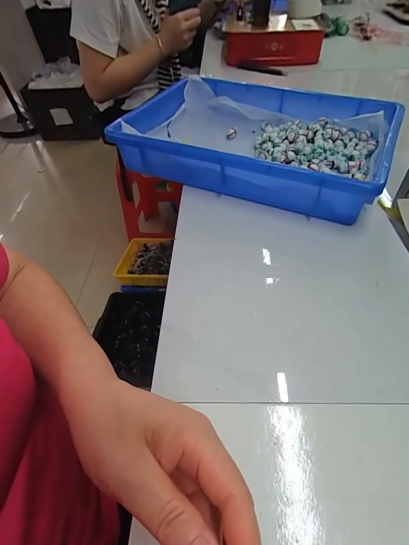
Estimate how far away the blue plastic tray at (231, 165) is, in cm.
46.0
